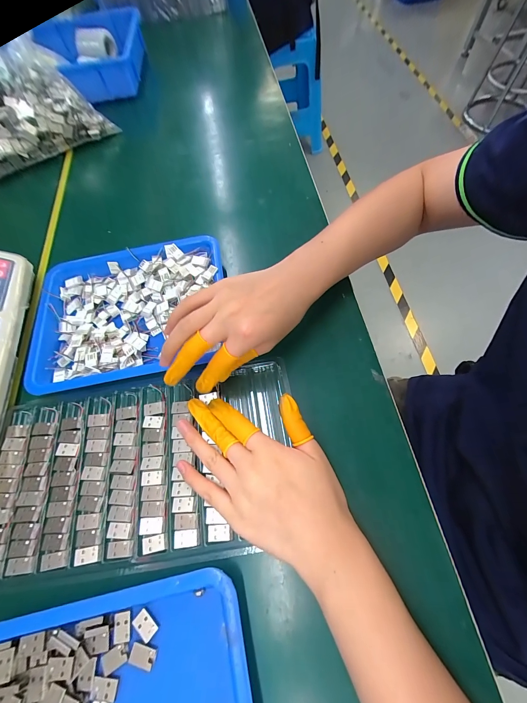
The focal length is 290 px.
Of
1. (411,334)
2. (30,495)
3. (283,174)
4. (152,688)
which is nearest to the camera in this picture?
(152,688)

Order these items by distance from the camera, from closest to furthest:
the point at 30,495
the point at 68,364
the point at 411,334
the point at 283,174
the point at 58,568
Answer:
the point at 58,568 < the point at 30,495 < the point at 68,364 < the point at 283,174 < the point at 411,334

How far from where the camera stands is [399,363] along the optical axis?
106.5 centimetres

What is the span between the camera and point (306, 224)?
16.33 inches

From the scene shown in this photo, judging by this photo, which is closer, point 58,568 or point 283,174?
point 58,568

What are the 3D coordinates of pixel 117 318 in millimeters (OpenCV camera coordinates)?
(-172, -39, 339)

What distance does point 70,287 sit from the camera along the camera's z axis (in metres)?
0.358

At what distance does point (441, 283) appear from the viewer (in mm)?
1152

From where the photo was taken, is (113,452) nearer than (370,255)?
Yes

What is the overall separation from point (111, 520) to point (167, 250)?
0.947 ft

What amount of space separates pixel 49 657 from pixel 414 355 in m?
1.149

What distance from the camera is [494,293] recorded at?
3.745ft

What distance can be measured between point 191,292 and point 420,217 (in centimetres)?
27.0

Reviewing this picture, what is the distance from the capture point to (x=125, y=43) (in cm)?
66.1

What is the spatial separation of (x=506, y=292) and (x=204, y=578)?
1.433m

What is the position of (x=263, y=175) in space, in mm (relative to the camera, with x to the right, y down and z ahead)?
(0, -270, 439)

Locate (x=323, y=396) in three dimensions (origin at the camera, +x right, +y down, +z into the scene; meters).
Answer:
(0.059, 0.044, 0.284)

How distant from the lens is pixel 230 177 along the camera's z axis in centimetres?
41.3

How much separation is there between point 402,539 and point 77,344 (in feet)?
1.199

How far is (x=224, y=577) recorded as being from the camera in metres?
0.209

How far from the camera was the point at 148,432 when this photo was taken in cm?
27.6

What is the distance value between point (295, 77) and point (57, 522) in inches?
81.77

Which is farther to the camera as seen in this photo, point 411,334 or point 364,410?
point 411,334
